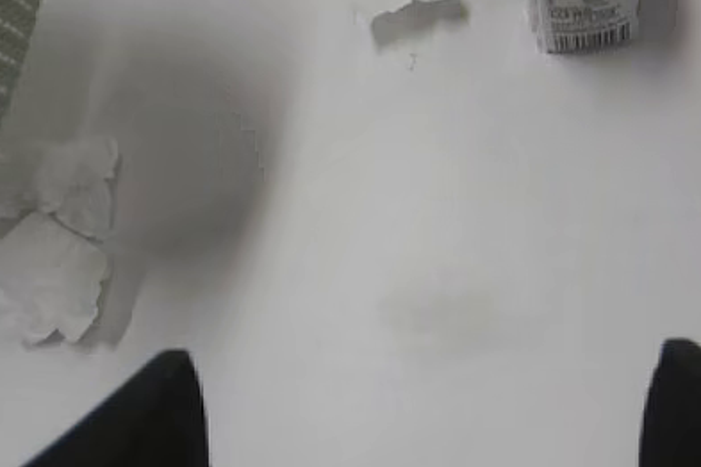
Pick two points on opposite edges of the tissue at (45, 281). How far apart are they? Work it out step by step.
Actual size ≈ 4.7 cm
Edges: (10, 326), (79, 238)
Size in the image = sqrt((79 - 10)^2 + (326 - 238)^2) = 112 px
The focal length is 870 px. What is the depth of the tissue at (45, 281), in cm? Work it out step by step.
Depth = focal length * actual size / size in the image = 870 * 4.7 / 112 = 36.5 cm
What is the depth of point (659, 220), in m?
0.36
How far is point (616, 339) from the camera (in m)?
0.35
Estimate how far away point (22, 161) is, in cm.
40.8
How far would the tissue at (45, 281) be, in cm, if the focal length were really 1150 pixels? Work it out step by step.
Depth = focal length * actual size / size in the image = 1150 * 4.7 / 112 = 48.3 cm
